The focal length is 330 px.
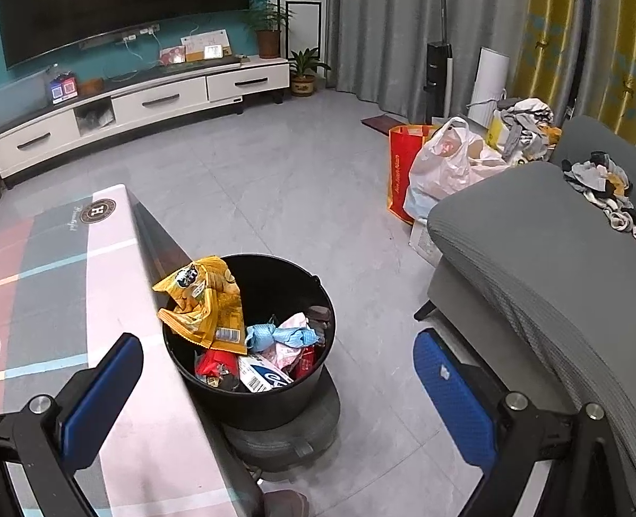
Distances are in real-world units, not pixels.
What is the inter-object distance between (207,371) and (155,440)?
0.110 meters

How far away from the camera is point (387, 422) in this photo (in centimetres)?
71.1

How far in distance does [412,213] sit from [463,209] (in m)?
0.372

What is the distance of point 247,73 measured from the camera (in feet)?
6.089

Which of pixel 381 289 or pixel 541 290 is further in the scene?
pixel 381 289

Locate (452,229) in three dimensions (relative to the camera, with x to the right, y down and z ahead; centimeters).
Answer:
(28.4, -5.9, 65.0)

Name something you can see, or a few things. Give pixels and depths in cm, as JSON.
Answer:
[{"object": "grey sofa", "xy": [551, 268], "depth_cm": 53.1}, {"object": "light blue wrapper", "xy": [281, 335], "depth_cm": 44.0}, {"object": "black round trash bin", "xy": [281, 398], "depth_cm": 34.7}, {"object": "yellow snack bag", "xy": [206, 302], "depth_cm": 37.3}]

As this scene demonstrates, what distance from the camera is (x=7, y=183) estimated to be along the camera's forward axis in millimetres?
1295

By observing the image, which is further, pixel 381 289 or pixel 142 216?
pixel 381 289

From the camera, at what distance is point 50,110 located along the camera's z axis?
123.2 cm

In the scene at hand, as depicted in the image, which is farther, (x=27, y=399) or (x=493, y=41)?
(x=493, y=41)

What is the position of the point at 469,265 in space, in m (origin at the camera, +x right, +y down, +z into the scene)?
(0.308, 0.016, 0.613)

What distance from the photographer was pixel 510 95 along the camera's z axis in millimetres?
1350

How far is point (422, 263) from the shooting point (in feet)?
3.630

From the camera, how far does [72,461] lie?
5.2 centimetres

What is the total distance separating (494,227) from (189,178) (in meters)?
1.291

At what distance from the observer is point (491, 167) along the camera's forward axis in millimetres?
876

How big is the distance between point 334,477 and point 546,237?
27.38 inches
